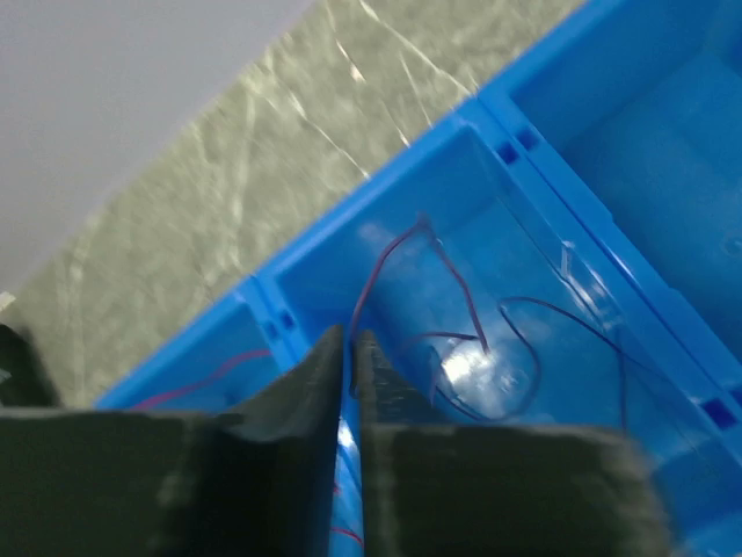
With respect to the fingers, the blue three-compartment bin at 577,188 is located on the right.
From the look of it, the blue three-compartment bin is 195 mm from the camera.
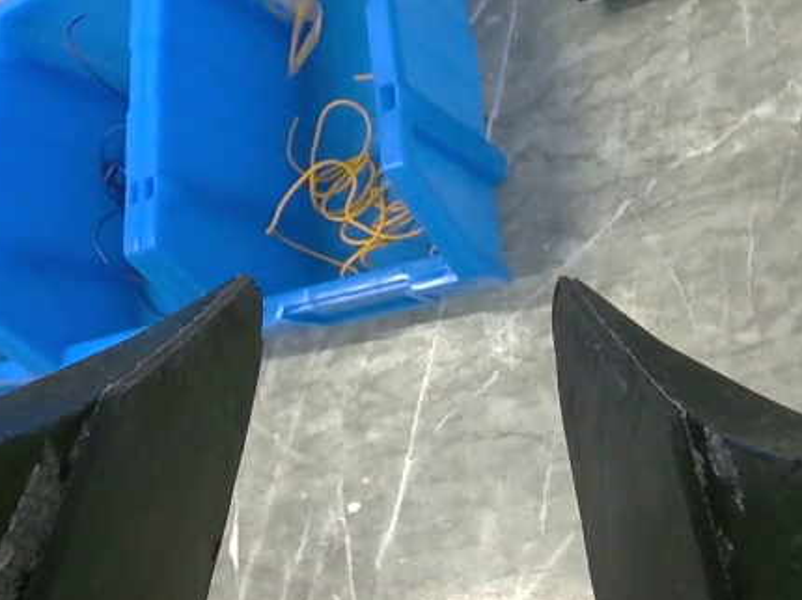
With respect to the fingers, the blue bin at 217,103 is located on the left.
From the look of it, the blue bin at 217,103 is 405 mm from the camera.
